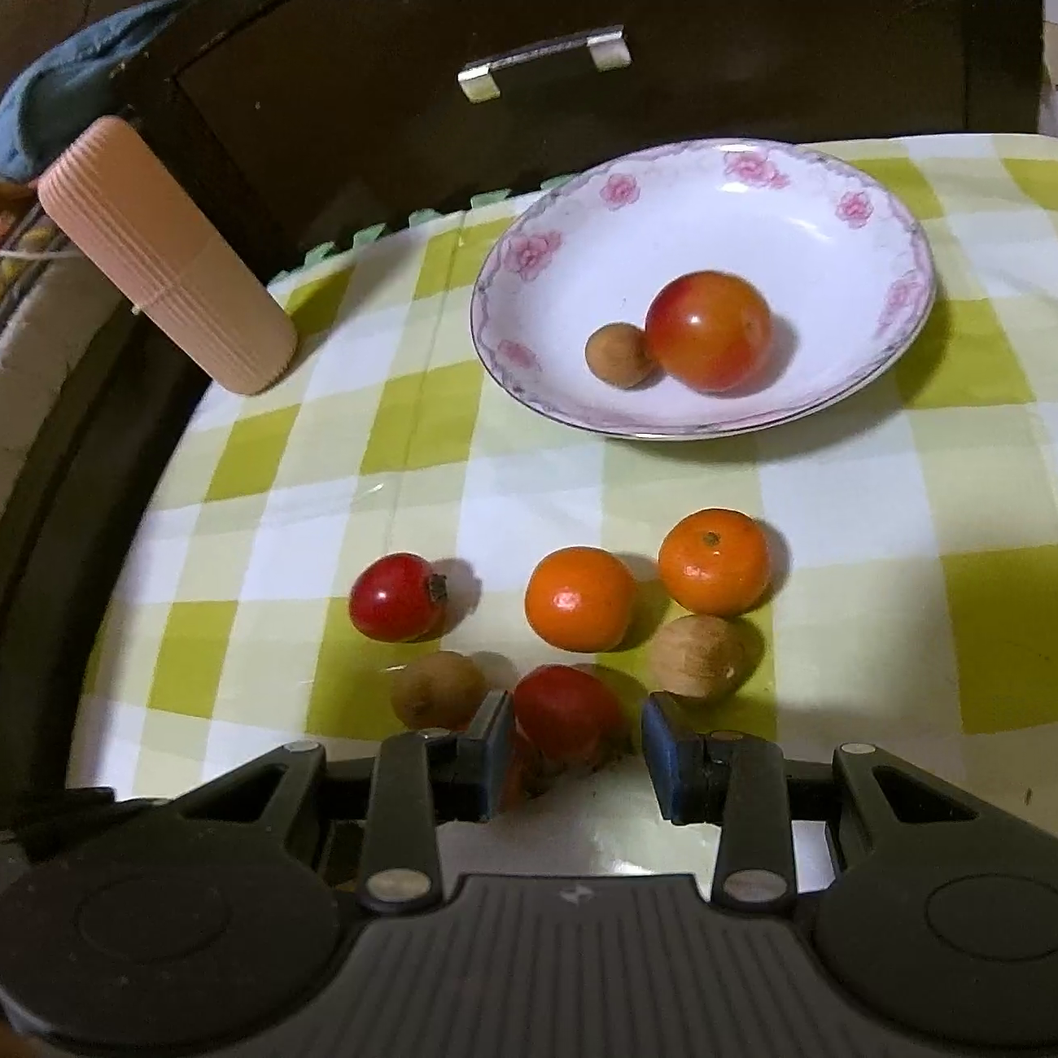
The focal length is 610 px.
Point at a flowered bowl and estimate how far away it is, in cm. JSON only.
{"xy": [835, 251], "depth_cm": 21.8}
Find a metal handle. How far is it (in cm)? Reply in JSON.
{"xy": [609, 49], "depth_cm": 22.0}
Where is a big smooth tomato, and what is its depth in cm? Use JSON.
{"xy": [708, 328], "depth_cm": 18.3}
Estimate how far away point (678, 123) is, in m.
0.272
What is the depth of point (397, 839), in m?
0.066
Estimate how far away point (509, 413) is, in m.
0.247
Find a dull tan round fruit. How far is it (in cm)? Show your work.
Location: (618, 358)
Opposite edges: (589, 367), (645, 345)
Apparent size = √((645 - 589)² + (367 - 345)²) = 60 px
True size ≈ 2.2 cm
Distance = focal length × true size / apparent size = 610 × 2.2 / 60 = 22.4 cm
